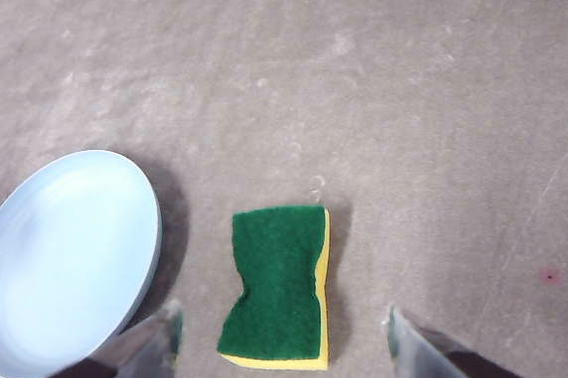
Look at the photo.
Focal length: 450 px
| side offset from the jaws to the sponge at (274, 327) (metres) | left 0.006 |
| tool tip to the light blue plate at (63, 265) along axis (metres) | 0.242 |
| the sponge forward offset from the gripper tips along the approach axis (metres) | 0.111 |
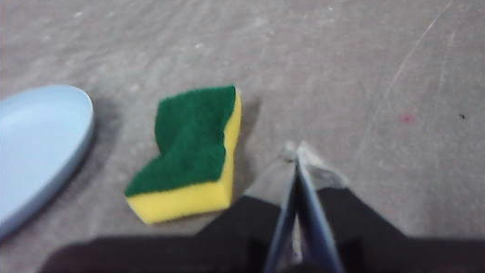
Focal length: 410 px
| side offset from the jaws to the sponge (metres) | left 0.070 |
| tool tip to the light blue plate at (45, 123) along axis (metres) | 0.263 |
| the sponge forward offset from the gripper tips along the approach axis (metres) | 0.106 |
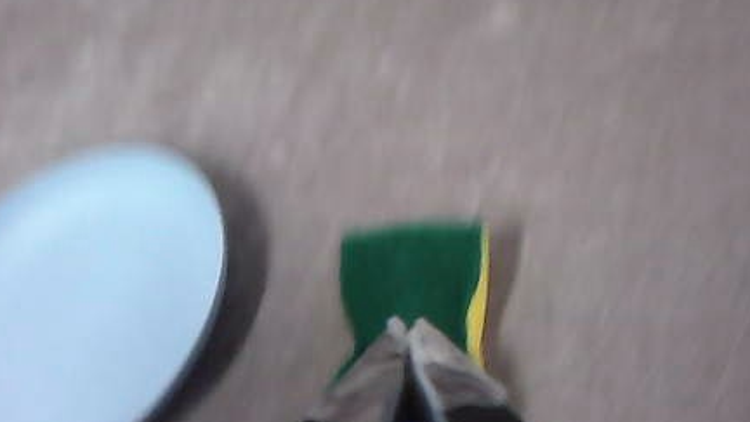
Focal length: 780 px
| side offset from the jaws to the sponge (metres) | right 0.007 |
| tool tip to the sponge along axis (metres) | 0.185 |
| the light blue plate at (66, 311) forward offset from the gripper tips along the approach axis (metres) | 0.270 |
